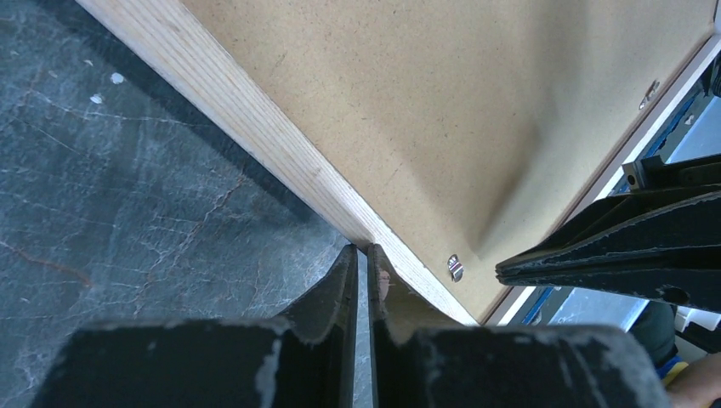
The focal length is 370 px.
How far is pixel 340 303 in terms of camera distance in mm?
87

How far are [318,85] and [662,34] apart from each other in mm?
269

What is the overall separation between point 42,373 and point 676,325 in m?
1.139

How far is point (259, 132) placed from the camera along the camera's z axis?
0.337 ft

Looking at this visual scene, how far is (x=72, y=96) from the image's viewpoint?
0.297 ft

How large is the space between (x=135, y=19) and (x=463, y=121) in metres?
0.127

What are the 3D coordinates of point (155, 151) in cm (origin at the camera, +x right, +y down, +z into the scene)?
(-6.2, -1.6, 10.7)

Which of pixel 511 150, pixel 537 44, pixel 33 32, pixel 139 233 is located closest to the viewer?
pixel 33 32

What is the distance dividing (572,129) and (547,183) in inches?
1.43

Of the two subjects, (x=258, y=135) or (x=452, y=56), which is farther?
(x=452, y=56)

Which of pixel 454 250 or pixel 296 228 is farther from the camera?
pixel 454 250

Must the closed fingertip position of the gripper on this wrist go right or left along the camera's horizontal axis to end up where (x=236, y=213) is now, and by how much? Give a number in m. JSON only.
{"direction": "left", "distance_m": 0.044}

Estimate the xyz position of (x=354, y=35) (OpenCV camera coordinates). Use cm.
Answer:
(-0.4, -5.5, 11.8)

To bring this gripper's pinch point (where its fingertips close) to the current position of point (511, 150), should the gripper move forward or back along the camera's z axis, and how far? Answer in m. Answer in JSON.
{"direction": "forward", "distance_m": 0.048}

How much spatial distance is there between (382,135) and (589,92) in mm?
159

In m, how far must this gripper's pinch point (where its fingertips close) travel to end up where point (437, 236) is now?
0.056

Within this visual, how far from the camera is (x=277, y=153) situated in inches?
4.26

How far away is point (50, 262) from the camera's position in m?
0.102

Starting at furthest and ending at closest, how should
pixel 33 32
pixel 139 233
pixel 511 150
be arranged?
1. pixel 511 150
2. pixel 139 233
3. pixel 33 32

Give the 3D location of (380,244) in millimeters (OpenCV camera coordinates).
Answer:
(6, 16, 150)

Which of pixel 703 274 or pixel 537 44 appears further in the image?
pixel 537 44

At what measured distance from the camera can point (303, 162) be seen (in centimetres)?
11.4

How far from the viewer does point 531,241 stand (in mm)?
262

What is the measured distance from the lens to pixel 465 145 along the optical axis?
0.173m

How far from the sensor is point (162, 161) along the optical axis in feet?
0.357

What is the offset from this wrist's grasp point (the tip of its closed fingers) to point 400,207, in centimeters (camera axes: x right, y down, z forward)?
(1.7, -1.7, 1.5)

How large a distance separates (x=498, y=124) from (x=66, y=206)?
0.567 feet
